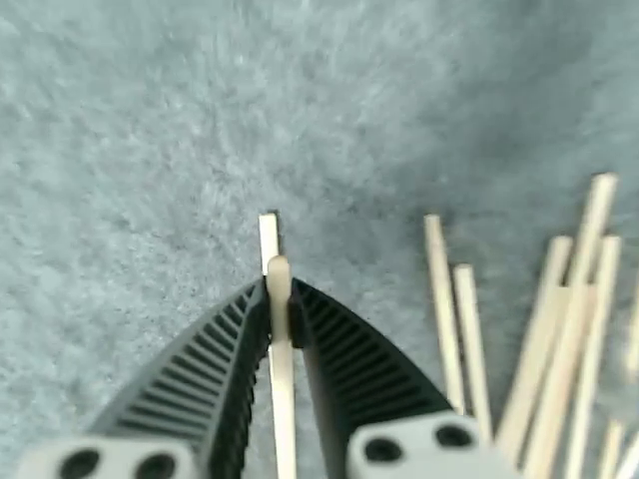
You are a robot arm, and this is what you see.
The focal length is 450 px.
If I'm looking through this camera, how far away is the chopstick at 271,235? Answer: 15.9cm
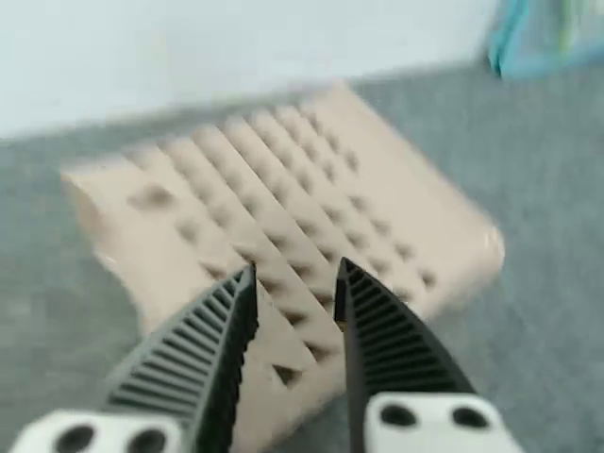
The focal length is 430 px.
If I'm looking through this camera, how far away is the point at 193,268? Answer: 19.8cm
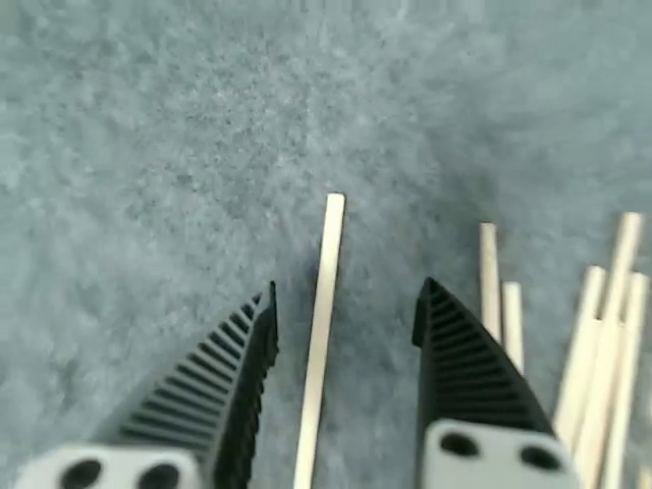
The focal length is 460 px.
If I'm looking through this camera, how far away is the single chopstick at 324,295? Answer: 15.0cm
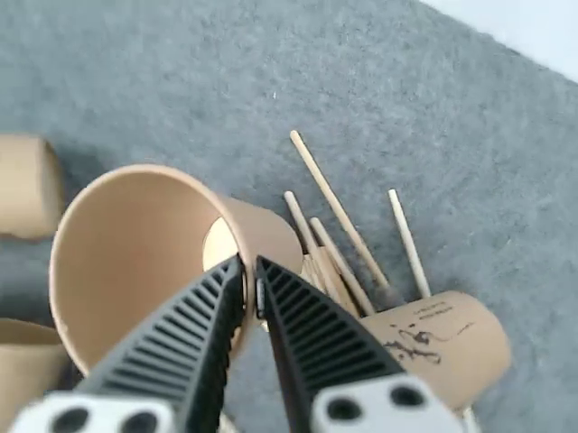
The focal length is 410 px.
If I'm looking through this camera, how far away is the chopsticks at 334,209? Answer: 27.3cm
